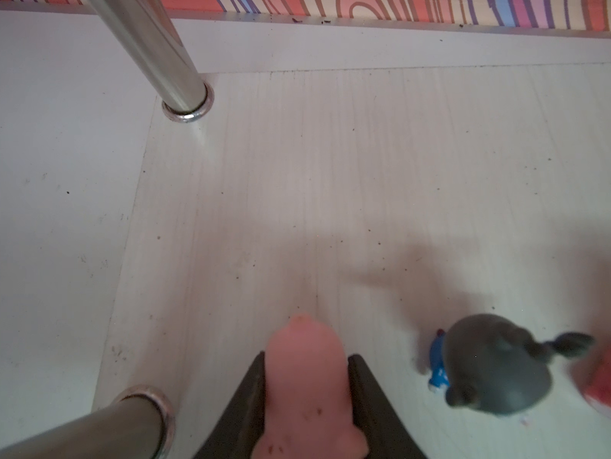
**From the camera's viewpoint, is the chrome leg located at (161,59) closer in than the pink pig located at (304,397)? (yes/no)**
no

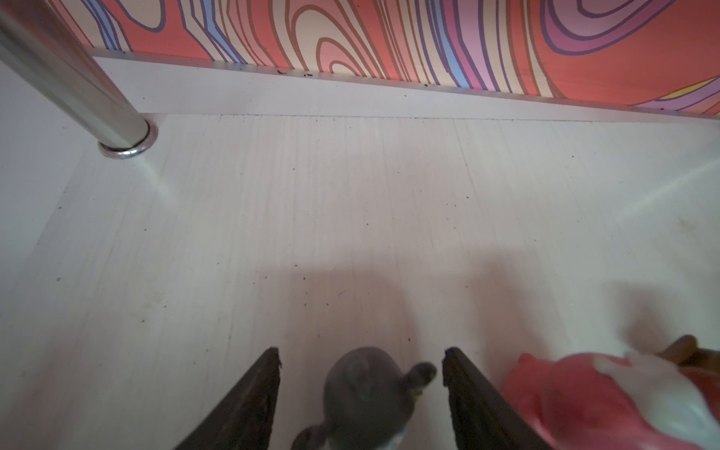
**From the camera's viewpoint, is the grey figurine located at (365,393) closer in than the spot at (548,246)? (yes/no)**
yes

